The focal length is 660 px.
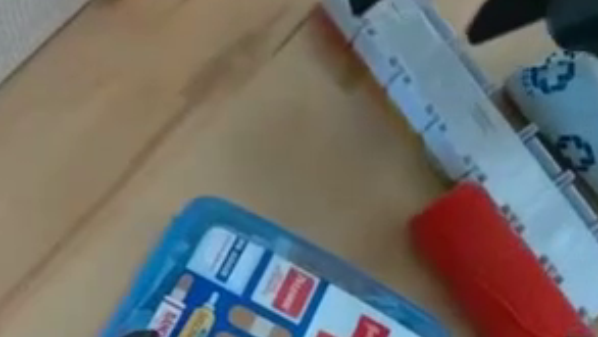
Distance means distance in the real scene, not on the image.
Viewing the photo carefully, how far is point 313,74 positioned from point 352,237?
0.307ft

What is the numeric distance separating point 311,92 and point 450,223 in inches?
4.06

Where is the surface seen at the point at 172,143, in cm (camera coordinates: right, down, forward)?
(-6.3, -1.2, 33.5)

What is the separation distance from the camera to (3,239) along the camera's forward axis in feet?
0.978

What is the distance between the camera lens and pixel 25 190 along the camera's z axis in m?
0.309

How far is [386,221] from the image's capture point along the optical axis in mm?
347

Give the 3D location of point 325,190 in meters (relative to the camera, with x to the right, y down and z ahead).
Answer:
(0.014, 0.012, 0.345)

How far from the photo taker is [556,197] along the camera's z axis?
0.346 m

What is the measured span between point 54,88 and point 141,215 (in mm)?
78

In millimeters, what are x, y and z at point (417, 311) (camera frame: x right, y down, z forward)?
(53, 64, 291)

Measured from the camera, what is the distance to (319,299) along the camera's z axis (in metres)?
0.277

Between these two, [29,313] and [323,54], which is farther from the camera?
[323,54]

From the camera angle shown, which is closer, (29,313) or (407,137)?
(29,313)

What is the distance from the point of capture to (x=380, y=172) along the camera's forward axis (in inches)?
14.05

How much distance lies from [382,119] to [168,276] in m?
0.160

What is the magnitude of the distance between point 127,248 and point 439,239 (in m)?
0.152

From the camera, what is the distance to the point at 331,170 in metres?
0.350

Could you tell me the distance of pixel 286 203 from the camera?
0.337m

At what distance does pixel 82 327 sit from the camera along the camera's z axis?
29.1 centimetres

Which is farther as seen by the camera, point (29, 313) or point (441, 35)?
point (441, 35)

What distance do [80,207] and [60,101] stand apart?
2.20 inches
